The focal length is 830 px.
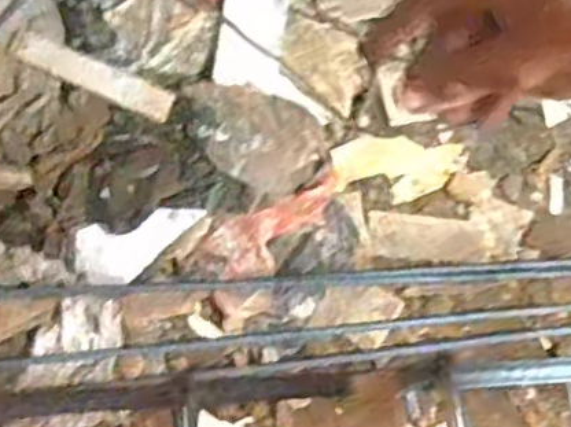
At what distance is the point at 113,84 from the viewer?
127.7cm

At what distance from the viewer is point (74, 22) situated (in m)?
1.280

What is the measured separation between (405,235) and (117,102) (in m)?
0.501

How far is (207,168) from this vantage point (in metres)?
1.277

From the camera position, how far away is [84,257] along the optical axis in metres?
1.277

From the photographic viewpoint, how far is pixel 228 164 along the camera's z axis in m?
1.289

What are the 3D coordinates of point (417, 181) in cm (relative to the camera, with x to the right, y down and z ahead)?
(22.0, -5.2, 140.2)

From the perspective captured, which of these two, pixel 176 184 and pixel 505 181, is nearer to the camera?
pixel 176 184

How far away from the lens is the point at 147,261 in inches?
50.23

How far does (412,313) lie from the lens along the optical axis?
1.337 meters

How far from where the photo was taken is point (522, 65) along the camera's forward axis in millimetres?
387

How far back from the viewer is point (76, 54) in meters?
1.277

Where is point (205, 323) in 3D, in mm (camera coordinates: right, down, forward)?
(-127, 173, 1305)

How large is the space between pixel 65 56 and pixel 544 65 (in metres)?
1.023

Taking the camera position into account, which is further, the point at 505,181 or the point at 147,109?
the point at 505,181

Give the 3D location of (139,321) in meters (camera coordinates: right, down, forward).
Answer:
(-0.229, 0.170, 1.292)

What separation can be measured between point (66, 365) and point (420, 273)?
57.6cm

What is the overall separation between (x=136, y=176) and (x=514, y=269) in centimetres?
61.5

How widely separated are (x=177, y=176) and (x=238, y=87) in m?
0.176

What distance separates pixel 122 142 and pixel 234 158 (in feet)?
0.565
